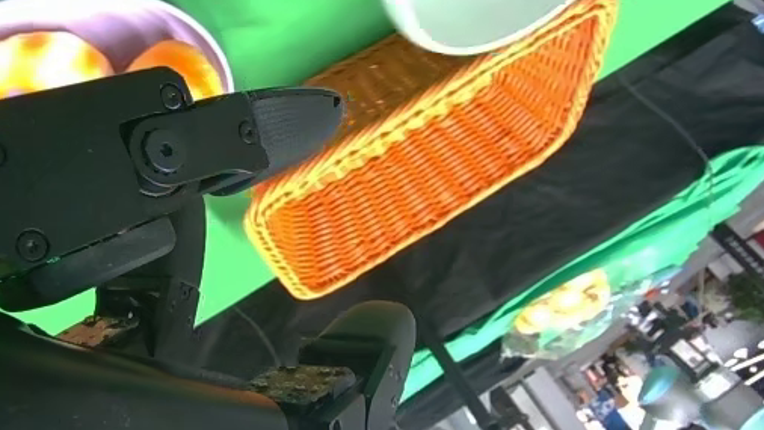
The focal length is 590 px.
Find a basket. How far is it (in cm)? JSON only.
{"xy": [441, 130], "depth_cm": 54.8}
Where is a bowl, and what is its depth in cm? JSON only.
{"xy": [120, 20], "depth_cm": 30.7}
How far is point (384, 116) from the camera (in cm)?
37.3
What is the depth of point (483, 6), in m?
0.339
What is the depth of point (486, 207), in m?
1.003
